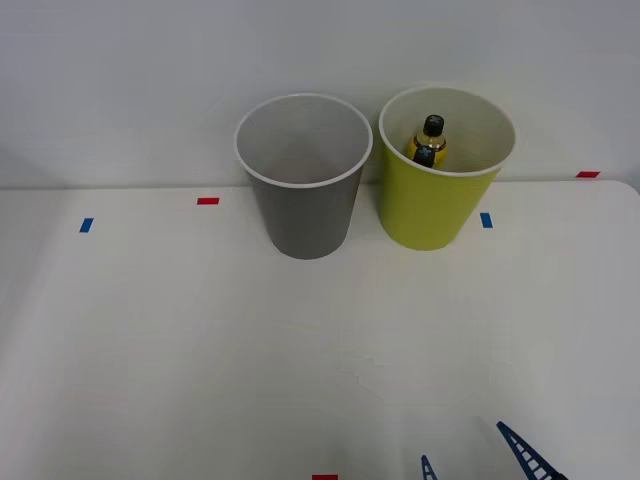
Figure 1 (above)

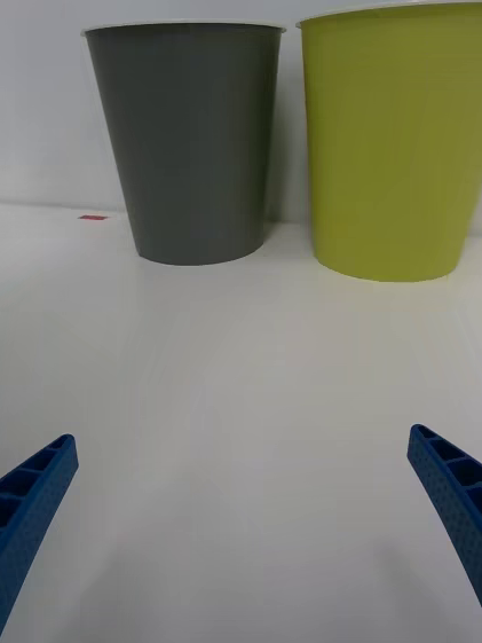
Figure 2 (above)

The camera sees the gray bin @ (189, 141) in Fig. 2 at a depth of 42.9 centimetres.
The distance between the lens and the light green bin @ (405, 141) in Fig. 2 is 37.5 centimetres.
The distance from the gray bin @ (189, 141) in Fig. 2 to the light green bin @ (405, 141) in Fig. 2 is 19.8 centimetres.
